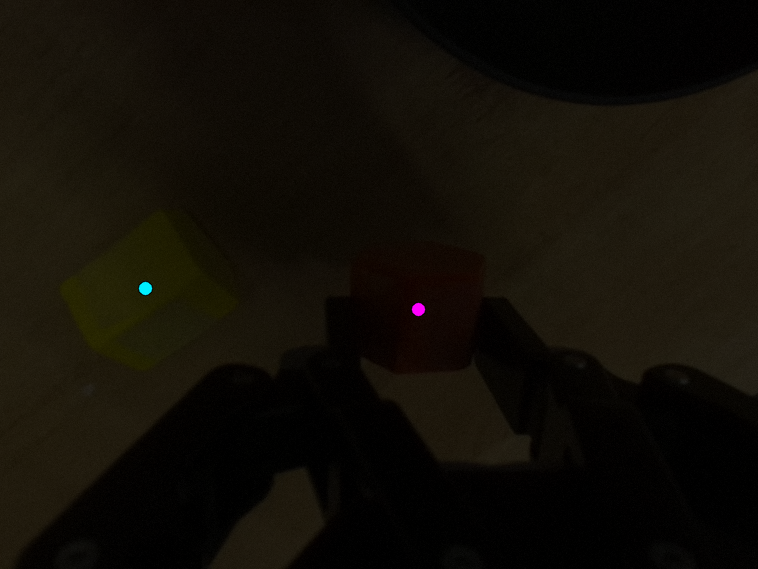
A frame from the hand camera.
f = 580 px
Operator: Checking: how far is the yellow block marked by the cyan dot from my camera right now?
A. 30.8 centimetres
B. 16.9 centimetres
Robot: B
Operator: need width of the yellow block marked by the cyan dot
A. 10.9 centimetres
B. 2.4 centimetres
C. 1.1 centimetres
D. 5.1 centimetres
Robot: D
